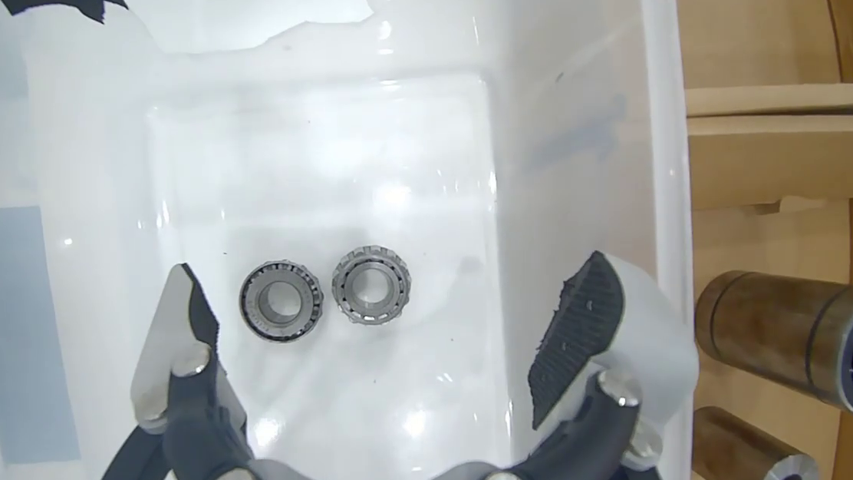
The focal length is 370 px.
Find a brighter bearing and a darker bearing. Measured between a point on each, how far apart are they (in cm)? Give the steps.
Brighter bearing: pixel (372, 285), depth ~ 17.7 cm
Darker bearing: pixel (280, 301), depth ~ 17.7 cm
Offset across the image ~ 4.5 cm
Depth offset = 17.7 - 17.7 = 0.0 cm
Straight-line distance = sqrt(offset across the image**2 + depth offset**2) = sqrt(4.5**2 + 0.0**2) = 4.5 cm
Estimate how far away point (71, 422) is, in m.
0.184
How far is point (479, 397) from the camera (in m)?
0.187
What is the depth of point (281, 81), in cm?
17.7
